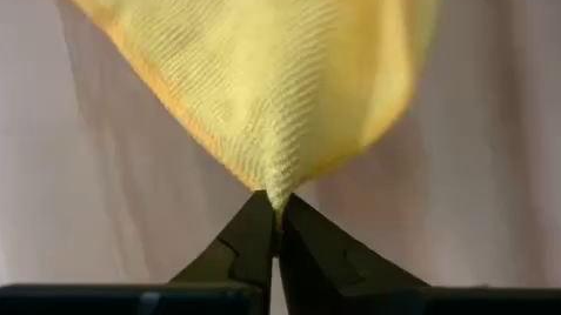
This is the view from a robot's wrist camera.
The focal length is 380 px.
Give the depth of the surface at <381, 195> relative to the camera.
That's 15.9 cm.
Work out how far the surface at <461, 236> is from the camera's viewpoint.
Close to 16.2 cm.
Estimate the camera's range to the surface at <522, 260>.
It's about 16.3 cm away.
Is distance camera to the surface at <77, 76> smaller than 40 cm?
Yep.
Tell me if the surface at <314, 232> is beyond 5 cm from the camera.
Yep.
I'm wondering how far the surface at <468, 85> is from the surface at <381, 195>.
5.5 cm
